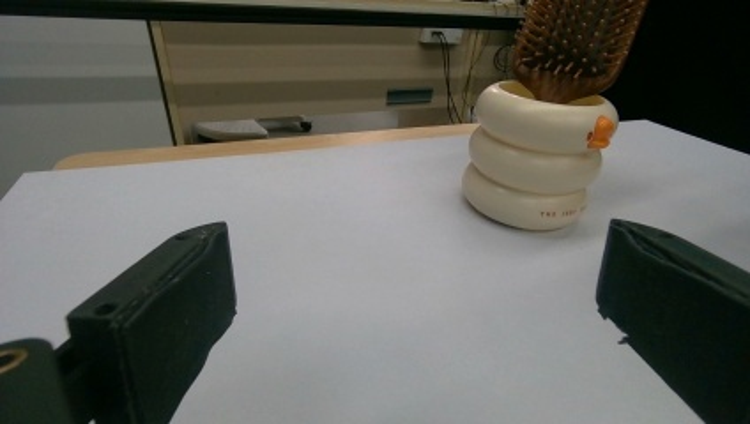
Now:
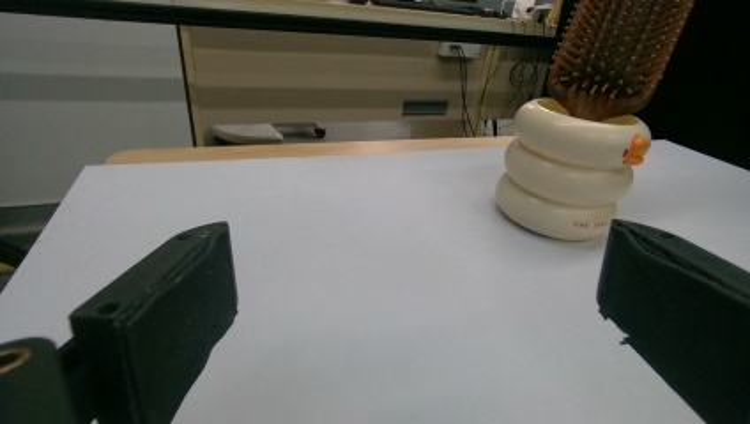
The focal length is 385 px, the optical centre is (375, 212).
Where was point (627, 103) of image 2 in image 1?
[593, 82]
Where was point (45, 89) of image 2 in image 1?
[12, 92]
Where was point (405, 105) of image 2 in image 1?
[389, 94]
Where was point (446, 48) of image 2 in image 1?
[428, 34]
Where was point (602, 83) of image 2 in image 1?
[566, 63]
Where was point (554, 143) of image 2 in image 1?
[516, 129]
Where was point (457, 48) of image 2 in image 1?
[439, 34]
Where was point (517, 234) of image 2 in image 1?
[484, 225]
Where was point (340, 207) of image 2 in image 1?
[298, 206]
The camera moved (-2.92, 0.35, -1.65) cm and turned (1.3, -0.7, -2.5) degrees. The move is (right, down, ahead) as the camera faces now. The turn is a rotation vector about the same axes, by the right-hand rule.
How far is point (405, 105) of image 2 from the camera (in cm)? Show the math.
Same point in image 1: (389, 94)
Lens distortion: small
With the camera's turn undone = (389, 94) rotated by (-1.3, 0.7, 2.5) degrees = (399, 104)
Disparity in x = 399 - 405 = -6 px, too small to triangulate
Depth by eye ~ 159.6 cm
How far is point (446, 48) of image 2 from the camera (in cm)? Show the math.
Same point in image 1: (428, 34)
Lens distortion: small
With the camera's turn undone = (428, 34) rotated by (-1.3, 0.7, 2.5) degrees = (440, 47)
Disparity in x = 440 - 446 = -6 px, too small to triangulate
Depth by eye ~ 148.7 cm
